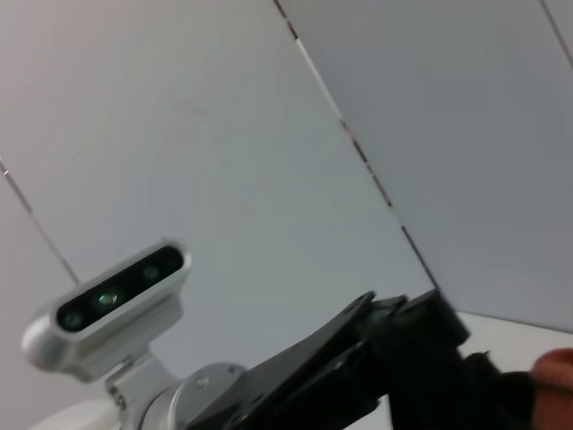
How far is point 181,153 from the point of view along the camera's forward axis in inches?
30.94

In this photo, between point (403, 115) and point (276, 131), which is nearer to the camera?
point (403, 115)

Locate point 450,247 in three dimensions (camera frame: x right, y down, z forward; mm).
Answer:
(209, 41, 773)

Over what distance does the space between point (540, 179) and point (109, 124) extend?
0.502 m

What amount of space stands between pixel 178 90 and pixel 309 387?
0.641 metres

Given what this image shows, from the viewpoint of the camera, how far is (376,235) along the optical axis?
2.804 feet

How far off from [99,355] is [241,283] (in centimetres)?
50.5

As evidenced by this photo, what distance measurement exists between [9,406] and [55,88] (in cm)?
38.2

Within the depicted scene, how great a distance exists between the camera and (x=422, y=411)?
190 mm

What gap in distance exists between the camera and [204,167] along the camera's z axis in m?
0.793

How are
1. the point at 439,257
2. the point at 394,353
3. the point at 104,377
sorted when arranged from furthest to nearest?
the point at 439,257
the point at 104,377
the point at 394,353

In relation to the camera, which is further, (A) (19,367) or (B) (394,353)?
(A) (19,367)

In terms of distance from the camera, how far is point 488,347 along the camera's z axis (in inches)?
27.96

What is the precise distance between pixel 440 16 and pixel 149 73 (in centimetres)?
38.1

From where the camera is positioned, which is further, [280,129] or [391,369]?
[280,129]

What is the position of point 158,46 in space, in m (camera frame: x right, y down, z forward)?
(-0.161, -0.212, 0.781)

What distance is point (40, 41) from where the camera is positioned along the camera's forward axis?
74.6 cm

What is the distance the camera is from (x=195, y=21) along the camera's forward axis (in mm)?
794

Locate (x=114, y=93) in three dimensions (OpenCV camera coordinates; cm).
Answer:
(-21.2, -15.0, 76.6)

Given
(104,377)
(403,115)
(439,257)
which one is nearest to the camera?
(104,377)

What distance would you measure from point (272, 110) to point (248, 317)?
27.8cm

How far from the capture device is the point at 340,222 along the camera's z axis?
0.841 m

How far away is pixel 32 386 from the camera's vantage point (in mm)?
736
